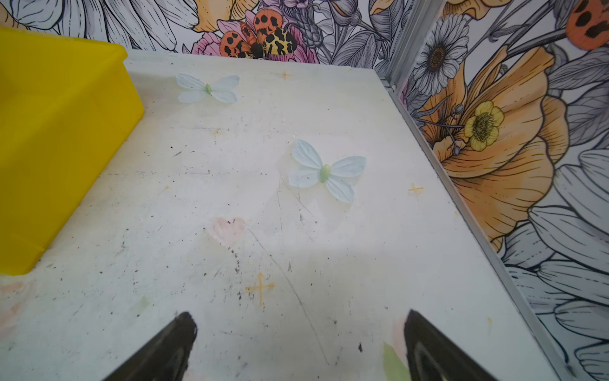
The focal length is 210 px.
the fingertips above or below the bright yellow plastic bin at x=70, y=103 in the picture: below
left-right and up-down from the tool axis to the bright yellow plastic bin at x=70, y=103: 20 cm left, 7 cm up
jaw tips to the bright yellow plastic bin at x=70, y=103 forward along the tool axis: 14 cm
